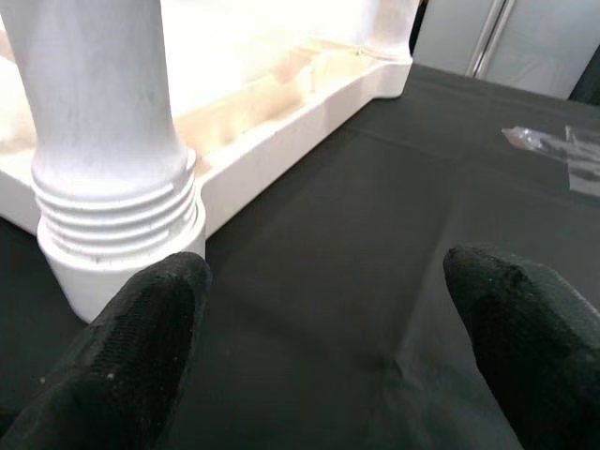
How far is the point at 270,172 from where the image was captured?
236mm

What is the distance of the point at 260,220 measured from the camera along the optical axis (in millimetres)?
225

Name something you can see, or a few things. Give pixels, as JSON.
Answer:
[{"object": "clear plastic bag", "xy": [558, 149]}]

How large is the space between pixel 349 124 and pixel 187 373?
304mm

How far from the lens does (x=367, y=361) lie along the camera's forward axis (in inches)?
6.13

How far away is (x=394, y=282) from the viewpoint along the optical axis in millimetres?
194

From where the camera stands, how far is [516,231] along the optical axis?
0.246 meters

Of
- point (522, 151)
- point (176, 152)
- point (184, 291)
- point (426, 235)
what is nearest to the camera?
point (184, 291)

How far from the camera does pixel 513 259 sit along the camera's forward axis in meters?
0.080

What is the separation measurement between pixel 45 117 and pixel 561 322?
0.131 meters

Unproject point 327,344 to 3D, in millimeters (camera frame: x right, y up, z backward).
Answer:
(10, -51, -161)

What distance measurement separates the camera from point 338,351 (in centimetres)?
15.9

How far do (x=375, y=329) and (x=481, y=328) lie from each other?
91 millimetres

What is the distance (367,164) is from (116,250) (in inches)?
8.19

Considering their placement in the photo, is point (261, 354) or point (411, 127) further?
point (411, 127)

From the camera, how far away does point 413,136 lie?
0.345 m

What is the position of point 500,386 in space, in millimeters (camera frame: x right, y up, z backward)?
(39, -32, -75)

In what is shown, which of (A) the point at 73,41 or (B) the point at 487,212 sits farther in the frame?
(B) the point at 487,212
